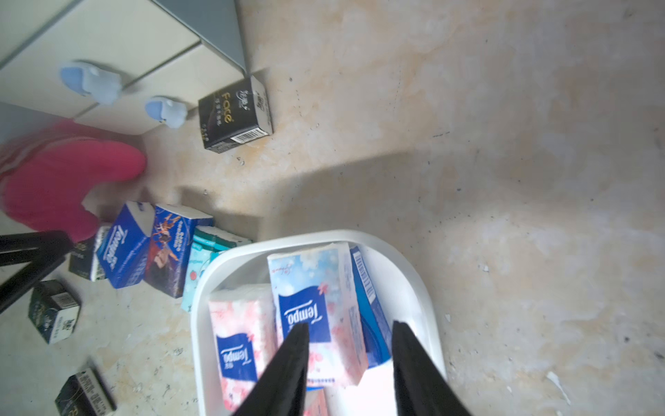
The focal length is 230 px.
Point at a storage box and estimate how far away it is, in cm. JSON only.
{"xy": [234, 111], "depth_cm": 20.5}
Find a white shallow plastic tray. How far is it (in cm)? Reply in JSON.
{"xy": [239, 267], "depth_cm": 16.5}
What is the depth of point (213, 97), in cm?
21.4
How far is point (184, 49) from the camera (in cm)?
17.7
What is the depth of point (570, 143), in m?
0.152
